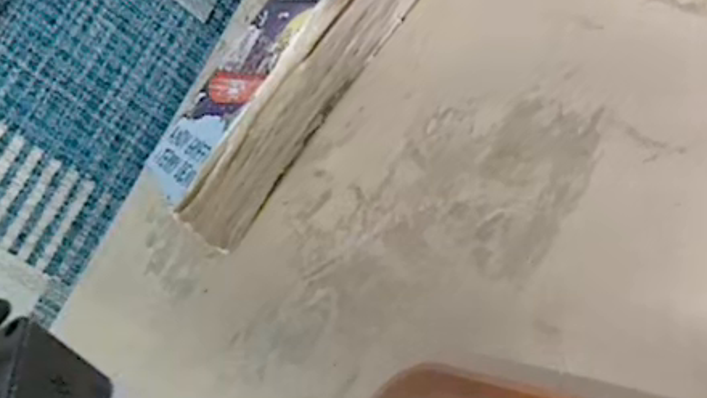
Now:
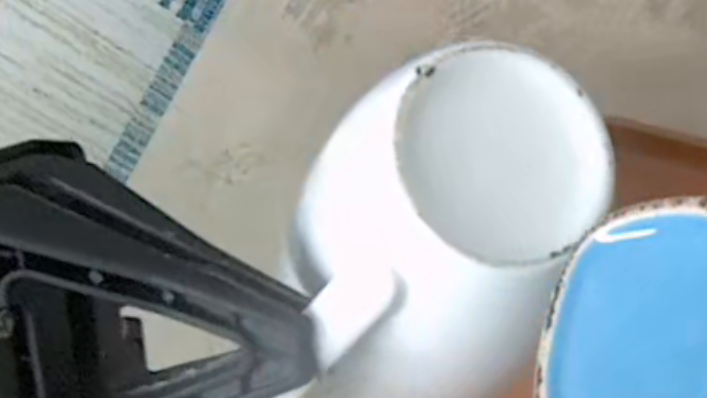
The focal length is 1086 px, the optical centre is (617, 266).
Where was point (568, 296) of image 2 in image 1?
out of view
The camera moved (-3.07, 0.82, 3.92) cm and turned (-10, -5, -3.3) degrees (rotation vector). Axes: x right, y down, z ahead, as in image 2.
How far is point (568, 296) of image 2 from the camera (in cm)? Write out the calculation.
Same point in image 1: out of view, so can't triangulate
Depth by eye ≈ 21.9 cm
